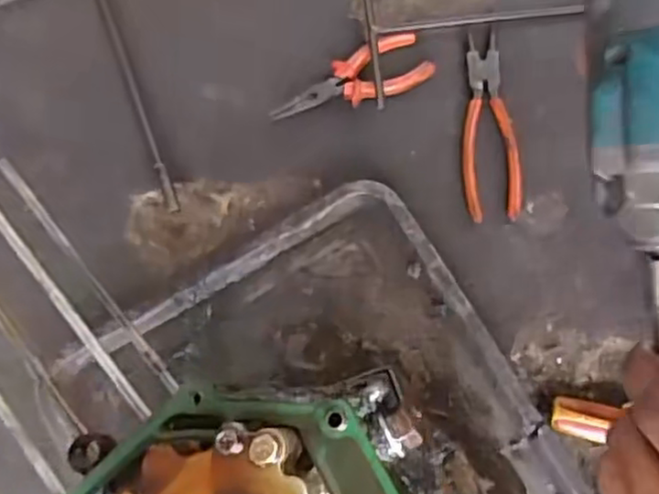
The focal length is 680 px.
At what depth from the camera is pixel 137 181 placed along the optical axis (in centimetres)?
69.1

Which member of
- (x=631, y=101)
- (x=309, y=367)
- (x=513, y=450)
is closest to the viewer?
(x=631, y=101)

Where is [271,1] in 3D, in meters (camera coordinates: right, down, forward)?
(-0.053, -0.234, 0.662)

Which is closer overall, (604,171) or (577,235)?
(604,171)

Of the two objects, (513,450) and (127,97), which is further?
(127,97)

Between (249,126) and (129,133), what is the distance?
0.11 m

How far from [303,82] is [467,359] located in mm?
307

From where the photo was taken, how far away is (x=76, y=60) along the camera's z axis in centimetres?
70.9

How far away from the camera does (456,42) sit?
2.114 ft

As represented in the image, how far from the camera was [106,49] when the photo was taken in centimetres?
70.8

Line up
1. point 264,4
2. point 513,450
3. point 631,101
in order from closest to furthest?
point 631,101
point 513,450
point 264,4

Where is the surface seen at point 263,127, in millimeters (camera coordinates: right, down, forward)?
(-62, -116, 679)

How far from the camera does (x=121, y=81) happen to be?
0.70m

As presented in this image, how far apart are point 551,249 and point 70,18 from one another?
0.52 meters

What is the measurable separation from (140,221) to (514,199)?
1.151ft

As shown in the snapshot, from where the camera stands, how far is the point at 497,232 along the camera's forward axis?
606 millimetres

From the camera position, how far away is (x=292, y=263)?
0.62m

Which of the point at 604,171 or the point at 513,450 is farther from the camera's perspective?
the point at 513,450

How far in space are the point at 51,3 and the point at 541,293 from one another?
0.56 m

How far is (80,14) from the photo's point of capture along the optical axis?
0.72 meters

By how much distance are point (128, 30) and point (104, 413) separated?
0.37 metres

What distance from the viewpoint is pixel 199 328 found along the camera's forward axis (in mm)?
618

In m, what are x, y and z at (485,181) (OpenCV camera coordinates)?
(0.143, -0.060, 0.606)
